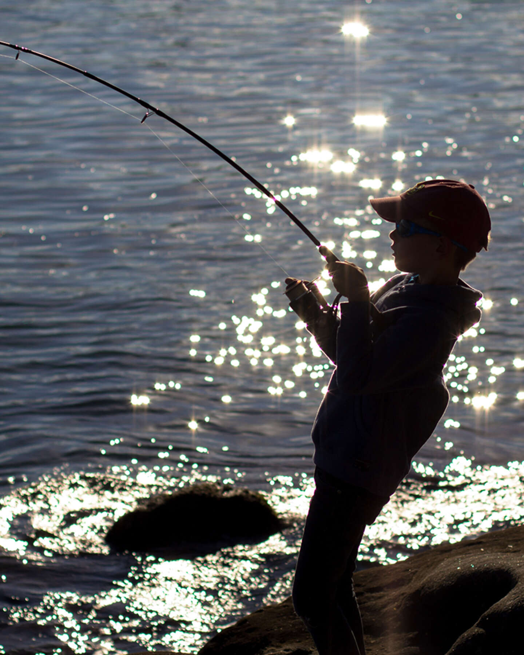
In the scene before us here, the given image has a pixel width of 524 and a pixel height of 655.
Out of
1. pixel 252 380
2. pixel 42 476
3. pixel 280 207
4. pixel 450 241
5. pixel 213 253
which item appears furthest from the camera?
pixel 213 253

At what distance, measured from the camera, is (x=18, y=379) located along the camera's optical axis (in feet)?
53.2

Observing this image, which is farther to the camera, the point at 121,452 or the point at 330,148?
the point at 330,148

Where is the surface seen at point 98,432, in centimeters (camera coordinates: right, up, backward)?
(-120, -76, -1452)

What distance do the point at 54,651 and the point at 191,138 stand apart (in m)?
20.4

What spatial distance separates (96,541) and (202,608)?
1.35 metres

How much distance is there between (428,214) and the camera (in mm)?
5879

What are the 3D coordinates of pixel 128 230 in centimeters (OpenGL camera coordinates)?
(-151, 111, -2261)

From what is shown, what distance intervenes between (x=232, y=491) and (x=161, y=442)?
2.27 m

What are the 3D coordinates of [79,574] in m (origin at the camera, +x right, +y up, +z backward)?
(-1.04, -1.40, -11.27)

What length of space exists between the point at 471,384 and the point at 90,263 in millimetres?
6083

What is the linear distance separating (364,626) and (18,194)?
17496 millimetres

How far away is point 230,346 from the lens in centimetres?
1730

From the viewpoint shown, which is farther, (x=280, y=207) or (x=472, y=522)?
(x=472, y=522)

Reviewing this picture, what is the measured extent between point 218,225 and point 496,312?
5.55 m

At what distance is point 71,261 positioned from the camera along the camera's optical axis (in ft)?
69.2

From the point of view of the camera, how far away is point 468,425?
1472cm

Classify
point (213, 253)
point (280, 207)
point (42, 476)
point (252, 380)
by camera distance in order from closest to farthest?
point (280, 207)
point (42, 476)
point (252, 380)
point (213, 253)

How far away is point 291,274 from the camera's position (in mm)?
19797

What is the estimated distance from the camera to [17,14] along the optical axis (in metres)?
50.3

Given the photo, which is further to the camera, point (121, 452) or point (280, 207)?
point (121, 452)

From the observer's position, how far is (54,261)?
21.1 meters

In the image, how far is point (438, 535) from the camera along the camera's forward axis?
39.3ft
